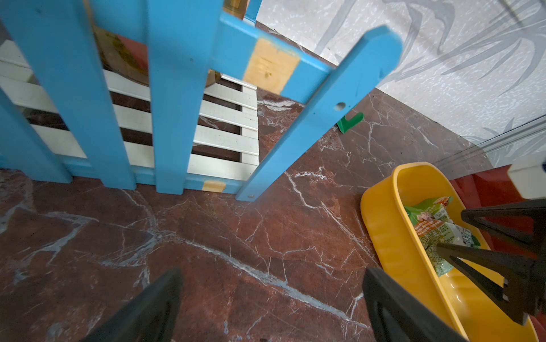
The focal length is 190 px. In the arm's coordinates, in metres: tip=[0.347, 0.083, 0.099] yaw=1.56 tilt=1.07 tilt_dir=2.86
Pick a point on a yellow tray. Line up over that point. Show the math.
Yellow tray: at (461, 298)
Spot straight below the gripper: (227, 284)
Error right in the image ≈ 0.347 m
Error up in the image ≈ -0.016 m
Image right, in the arm's axes = (cos(yaw), sin(yaw)) = (cos(1.56), sin(1.56)) = (0.011, 1.000)
Image up, in the arm's axes = (-sin(yaw), cos(yaw)) = (-1.000, 0.011)
Move = error right · image right + error up · image up = 0.347 · (0.011, 1.000) + (-0.016) · (-1.000, 0.011) = (0.020, 0.347) m
Goal = tip + move = (0.347, 0.083) + (0.020, 0.347) = (0.367, 0.430) m
Distance to move = √(0.020² + 0.347²) = 0.348 m
Lined up before moving (within 0.02 m)? 0.348 ≥ 0.02, so no
